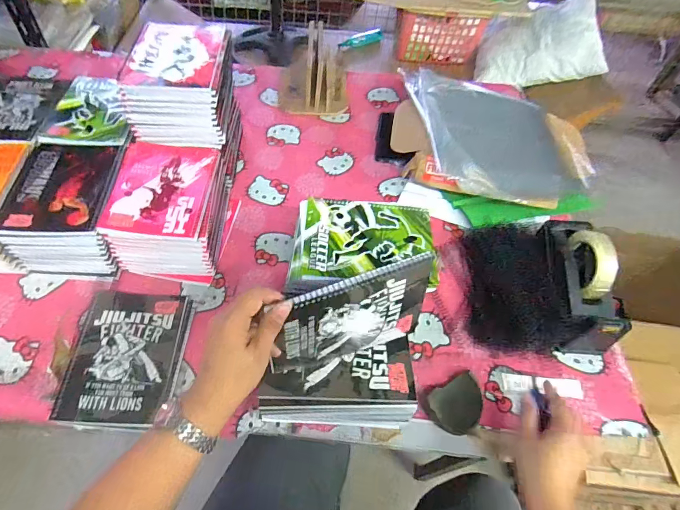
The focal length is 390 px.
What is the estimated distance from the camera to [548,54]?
149.3 centimetres

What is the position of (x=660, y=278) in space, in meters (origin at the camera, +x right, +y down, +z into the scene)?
(1.005, 0.073, 1.338)

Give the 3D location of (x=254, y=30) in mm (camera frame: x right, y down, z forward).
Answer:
(-364, -944, 1607)

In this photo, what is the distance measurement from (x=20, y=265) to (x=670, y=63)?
2853 mm

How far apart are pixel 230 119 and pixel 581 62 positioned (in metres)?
1.330

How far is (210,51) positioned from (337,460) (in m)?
0.692

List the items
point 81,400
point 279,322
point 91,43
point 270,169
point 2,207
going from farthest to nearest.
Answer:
point 91,43
point 270,169
point 2,207
point 81,400
point 279,322

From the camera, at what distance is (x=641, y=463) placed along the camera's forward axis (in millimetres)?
579

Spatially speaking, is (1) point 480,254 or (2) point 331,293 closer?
(2) point 331,293

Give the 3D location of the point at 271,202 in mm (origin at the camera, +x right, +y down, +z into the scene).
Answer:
(-137, -104, 761)

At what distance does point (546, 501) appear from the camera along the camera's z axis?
44.0 cm

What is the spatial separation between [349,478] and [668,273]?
1.160 metres

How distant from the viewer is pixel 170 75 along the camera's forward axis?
23.67 inches

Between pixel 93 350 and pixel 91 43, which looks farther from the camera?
pixel 91 43

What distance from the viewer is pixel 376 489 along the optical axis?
1.175m

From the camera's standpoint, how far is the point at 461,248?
73.3 centimetres

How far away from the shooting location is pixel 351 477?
3.841ft

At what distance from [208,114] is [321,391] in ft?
1.571

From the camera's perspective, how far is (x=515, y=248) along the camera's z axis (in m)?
0.705

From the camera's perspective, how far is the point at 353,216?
621 millimetres

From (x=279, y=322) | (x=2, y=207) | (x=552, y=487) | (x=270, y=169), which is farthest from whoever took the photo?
(x=270, y=169)

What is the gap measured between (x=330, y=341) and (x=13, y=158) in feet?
1.998

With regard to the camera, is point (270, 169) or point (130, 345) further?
point (270, 169)
